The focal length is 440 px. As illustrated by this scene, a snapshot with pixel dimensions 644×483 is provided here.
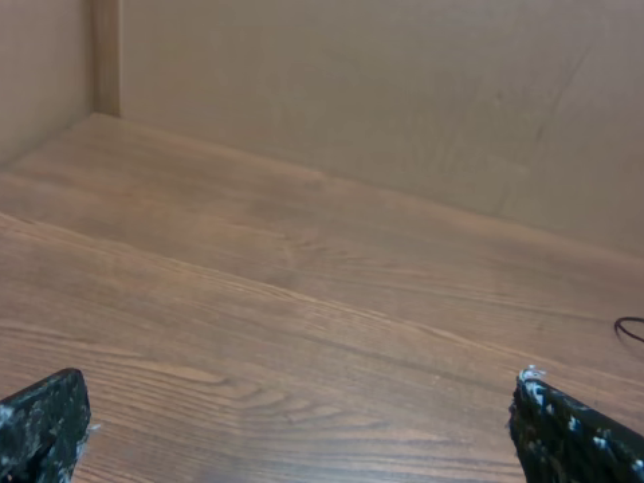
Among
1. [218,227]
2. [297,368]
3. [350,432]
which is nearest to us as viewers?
[350,432]

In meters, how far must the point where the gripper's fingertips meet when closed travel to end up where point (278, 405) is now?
0.394

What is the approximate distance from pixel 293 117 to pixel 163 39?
0.281 meters

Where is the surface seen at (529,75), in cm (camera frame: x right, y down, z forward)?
(35.9, -28.7, 76.5)

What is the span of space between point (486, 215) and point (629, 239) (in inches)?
11.72

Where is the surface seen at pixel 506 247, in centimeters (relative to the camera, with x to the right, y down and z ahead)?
(34.3, 1.1, 82.4)

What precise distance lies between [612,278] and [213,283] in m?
0.723

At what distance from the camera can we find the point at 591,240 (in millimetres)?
921

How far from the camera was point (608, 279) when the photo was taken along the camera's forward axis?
0.813 meters

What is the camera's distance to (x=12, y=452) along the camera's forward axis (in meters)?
0.071

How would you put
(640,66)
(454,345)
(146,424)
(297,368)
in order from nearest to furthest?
1. (146,424)
2. (297,368)
3. (454,345)
4. (640,66)

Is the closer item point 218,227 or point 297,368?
point 297,368

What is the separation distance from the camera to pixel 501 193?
88.9 cm

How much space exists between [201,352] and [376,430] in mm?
210

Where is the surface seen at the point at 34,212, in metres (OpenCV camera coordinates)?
(-0.417, -0.042, 0.612)

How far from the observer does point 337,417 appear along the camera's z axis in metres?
0.465

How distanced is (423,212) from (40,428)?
82.9 cm

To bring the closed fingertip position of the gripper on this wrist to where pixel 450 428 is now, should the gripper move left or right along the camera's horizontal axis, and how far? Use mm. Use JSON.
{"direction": "right", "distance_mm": 146}

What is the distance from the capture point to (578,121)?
2.615 feet

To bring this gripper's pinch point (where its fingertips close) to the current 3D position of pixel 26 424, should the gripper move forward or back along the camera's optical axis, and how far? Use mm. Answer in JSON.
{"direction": "back", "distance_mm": 23}

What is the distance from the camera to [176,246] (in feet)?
2.044

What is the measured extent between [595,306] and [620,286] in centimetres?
11.5

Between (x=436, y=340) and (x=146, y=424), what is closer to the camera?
(x=146, y=424)

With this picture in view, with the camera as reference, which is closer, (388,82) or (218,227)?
(218,227)

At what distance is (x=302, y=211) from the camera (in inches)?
30.20

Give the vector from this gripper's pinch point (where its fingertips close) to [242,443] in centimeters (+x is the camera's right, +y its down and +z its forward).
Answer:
(-7.4, 16.3, 32.5)

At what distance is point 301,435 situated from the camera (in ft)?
1.446
